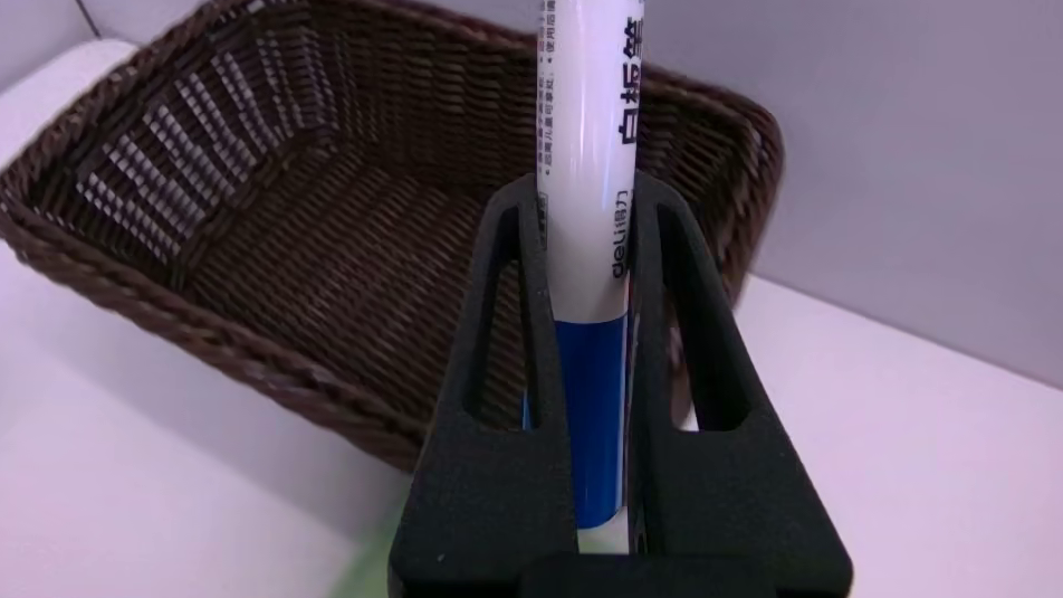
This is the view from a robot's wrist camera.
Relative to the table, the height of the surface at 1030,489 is 0.0 in.
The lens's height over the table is 12.1 in.
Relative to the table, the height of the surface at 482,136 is 2.4 in.
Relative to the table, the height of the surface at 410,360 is 0.7 in.
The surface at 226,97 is 2.9 in above the table.
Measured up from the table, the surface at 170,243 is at 1.4 in.
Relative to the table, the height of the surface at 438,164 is 1.3 in.
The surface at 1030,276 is 2.6 in above the table.
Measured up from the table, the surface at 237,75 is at 3.1 in.
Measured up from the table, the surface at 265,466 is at 0.0 in.
